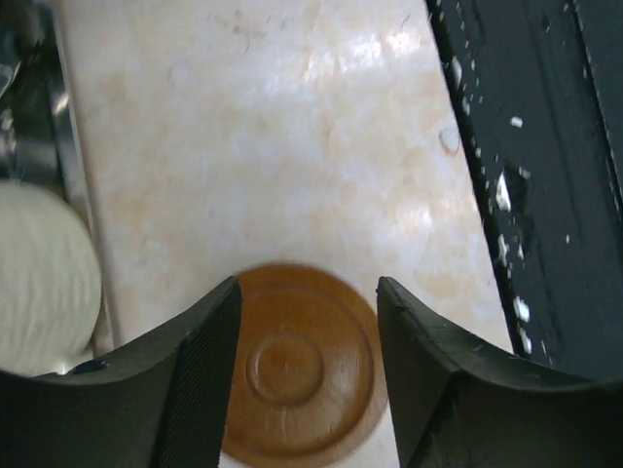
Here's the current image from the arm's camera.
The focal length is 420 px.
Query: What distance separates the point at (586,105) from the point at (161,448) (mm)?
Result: 235 mm
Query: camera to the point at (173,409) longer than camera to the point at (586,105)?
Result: no
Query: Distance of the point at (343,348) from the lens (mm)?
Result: 218 mm
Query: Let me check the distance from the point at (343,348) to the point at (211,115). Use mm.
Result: 139 mm
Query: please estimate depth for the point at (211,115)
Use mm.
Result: 219 mm
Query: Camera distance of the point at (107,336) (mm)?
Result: 223 mm
